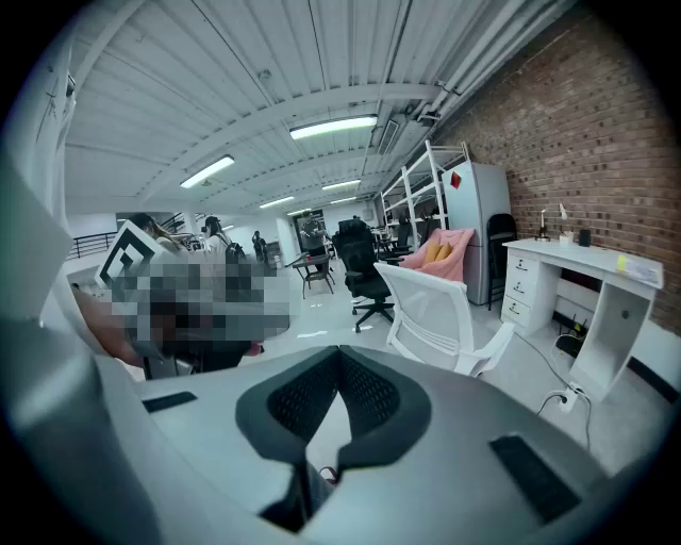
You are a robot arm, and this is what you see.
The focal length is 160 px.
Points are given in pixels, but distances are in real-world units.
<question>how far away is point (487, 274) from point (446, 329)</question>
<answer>4.6 ft.</answer>
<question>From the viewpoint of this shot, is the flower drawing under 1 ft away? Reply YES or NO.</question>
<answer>Flower drawing not visible.</answer>
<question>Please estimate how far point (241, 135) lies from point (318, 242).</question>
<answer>7.9 ft.</answer>
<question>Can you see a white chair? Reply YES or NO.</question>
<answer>YES.</answer>
